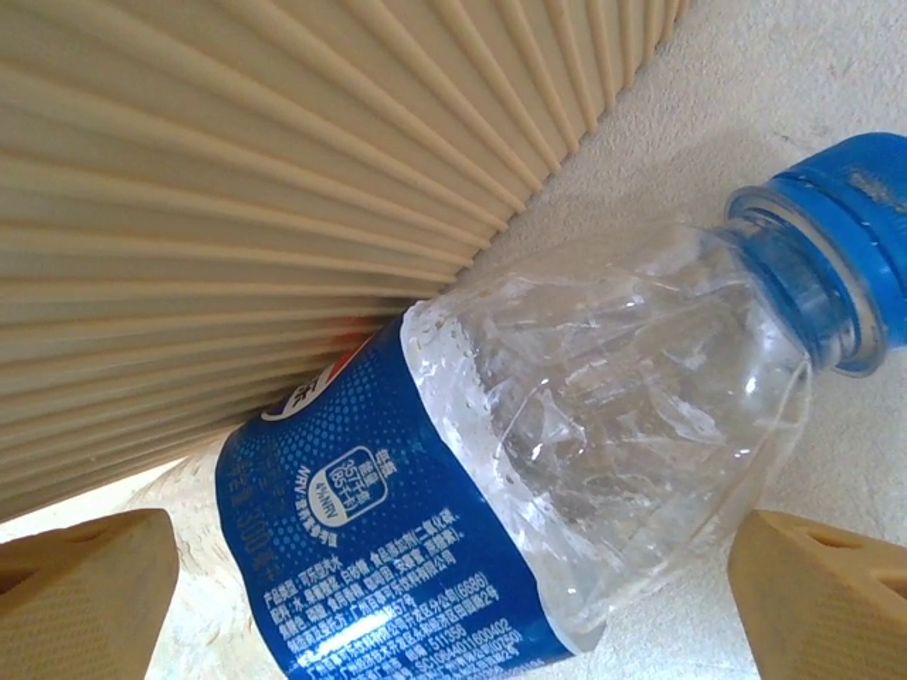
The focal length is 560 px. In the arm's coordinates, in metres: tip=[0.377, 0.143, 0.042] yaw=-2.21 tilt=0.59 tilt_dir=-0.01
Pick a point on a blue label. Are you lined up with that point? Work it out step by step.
Blue label: at (383, 570)
Where the gripper would land: (454, 537)
Error right in the image ≈ -0.003 m
Error up in the image ≈ 0.001 m
Image right, in the arm's axes = (cos(yaw), sin(yaw)) = (cos(-2.21), sin(-2.21)) = (-0.597, -0.803)
Image up, in the arm's axes = (-sin(yaw), cos(yaw)) = (0.803, -0.597)
Move = error right × image right + error up × image up = -0.003 × (-0.597, -0.803) + 0.001 × (0.803, -0.597) = (0.003, 0.002) m
Goal = tip + move = (0.377, 0.143) + (0.003, 0.002) = (0.380, 0.145) m
Distance to move = √(0.003² + 0.002²) = 0.004 m
Lined up (within 0.02 m)? 0.004 < 0.02, so yes
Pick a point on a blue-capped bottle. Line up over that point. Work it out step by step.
Blue-capped bottle: at (445, 510)
Where the gripper would land: (454, 537)
Error right in the image ≈ 0.005 m
Error up in the image ≈ 0.010 m
Image right, in the arm's axes = (cos(yaw), sin(yaw)) = (cos(-2.21), sin(-2.21)) = (-0.597, -0.803)
Image up, in the arm's axes = (-sin(yaw), cos(yaw)) = (0.803, -0.597)
Move = error right × image right + error up × image up = 0.005 × (-0.597, -0.803) + 0.010 × (0.803, -0.597) = (0.005, -0.010) m
Goal = tip + move = (0.377, 0.143) + (0.005, -0.010) = (0.382, 0.133) m
Distance to move = √(0.005² + (-0.010)²) = 0.011 m
Lined up before moving (within 0.02 m)? 0.011 < 0.02, so yes
